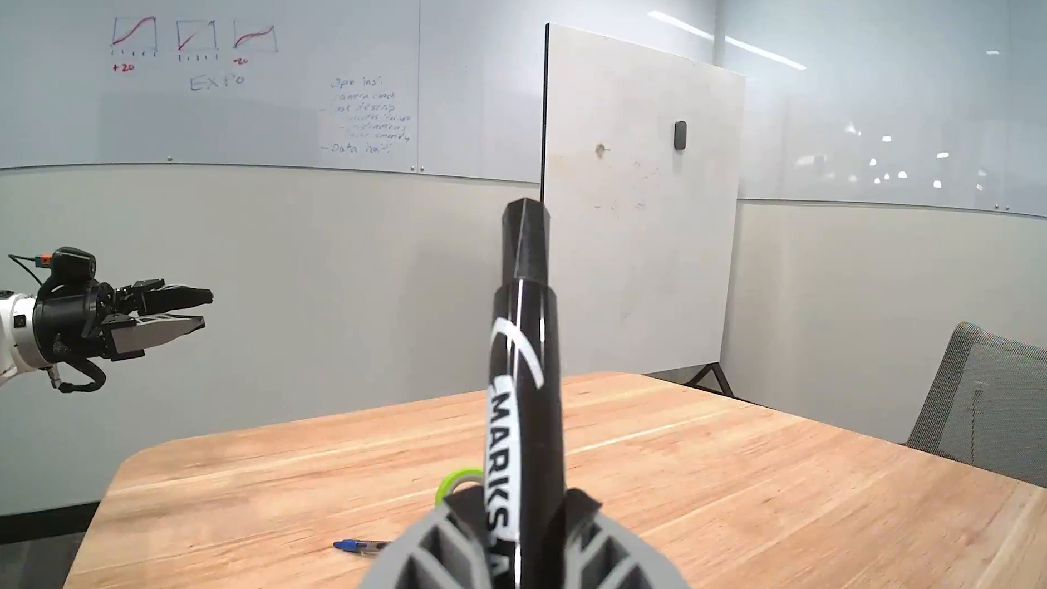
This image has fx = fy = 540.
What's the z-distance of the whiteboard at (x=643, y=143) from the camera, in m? 2.309
